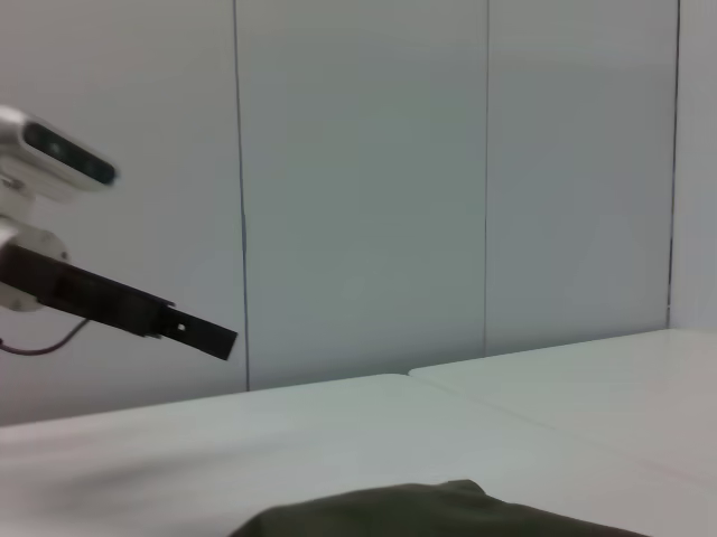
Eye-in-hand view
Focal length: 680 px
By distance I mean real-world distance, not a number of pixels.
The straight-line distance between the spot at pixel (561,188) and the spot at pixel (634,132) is 180 millimetres.
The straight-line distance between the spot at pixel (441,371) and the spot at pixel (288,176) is 343 millimetres.
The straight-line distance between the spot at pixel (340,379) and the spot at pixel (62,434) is 346 millimetres.
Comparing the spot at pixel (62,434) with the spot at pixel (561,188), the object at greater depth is the spot at pixel (561,188).
